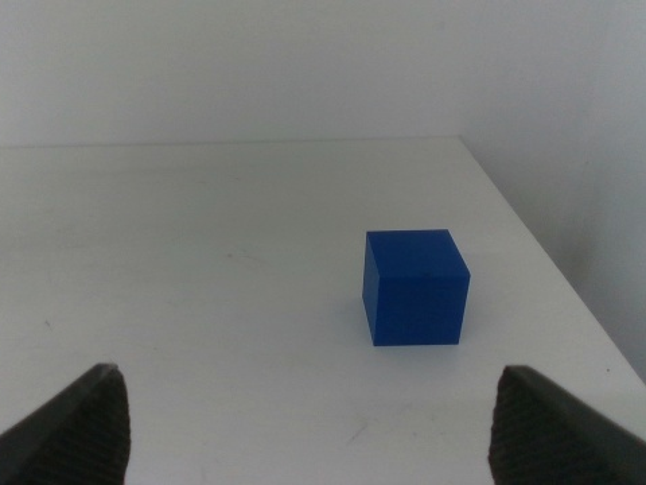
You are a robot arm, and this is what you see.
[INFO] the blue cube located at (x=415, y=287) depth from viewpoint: 34.6 centimeters.
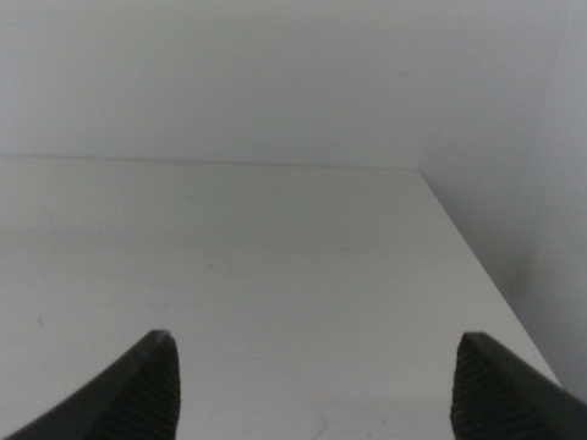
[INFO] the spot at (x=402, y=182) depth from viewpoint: 62.7 centimeters.
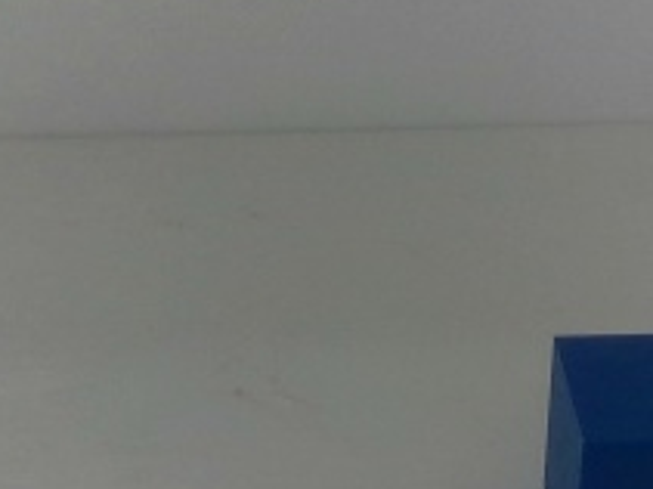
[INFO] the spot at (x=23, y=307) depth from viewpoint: 50.3 centimeters.
